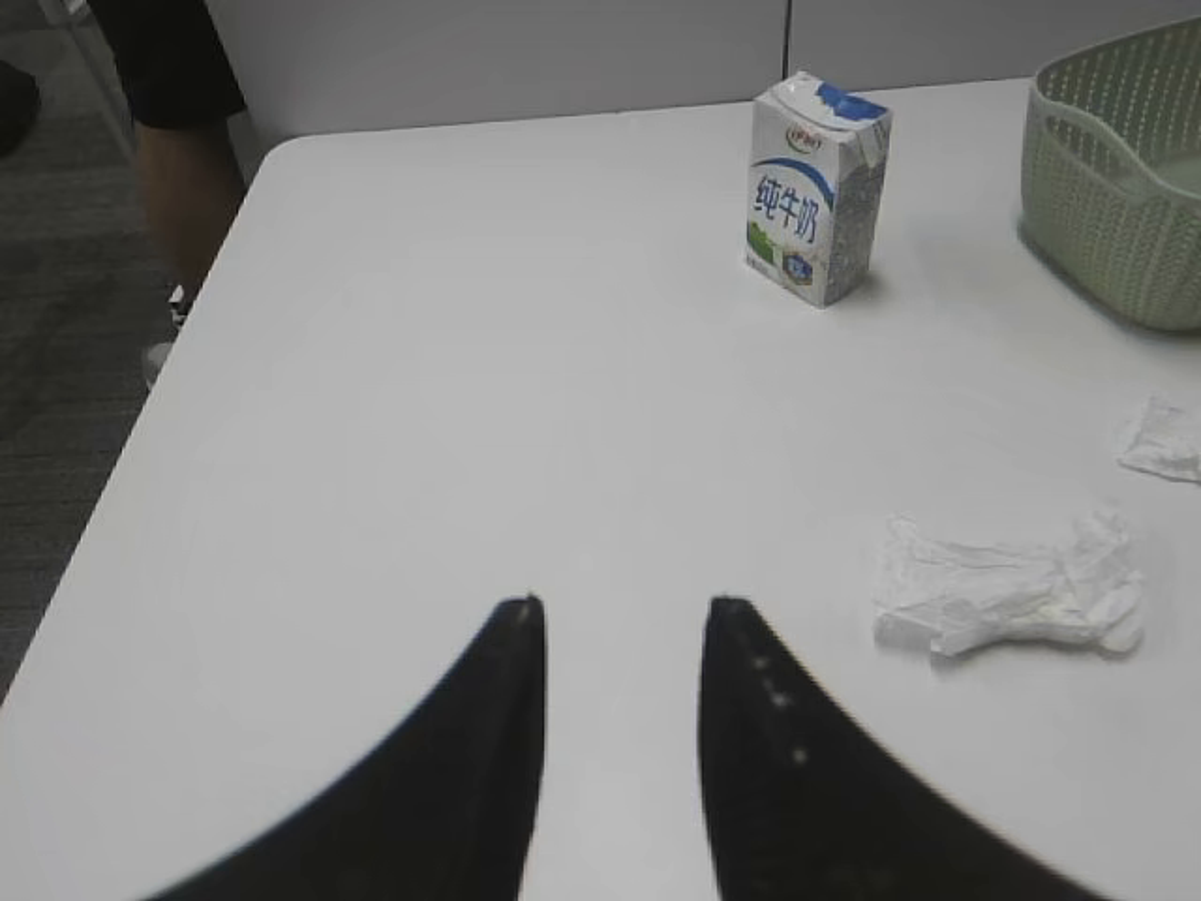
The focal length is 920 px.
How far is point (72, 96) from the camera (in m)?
2.279
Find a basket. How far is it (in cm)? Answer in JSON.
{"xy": [1121, 179], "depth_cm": 44.5}
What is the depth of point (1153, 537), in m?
0.401
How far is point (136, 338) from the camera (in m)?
1.618
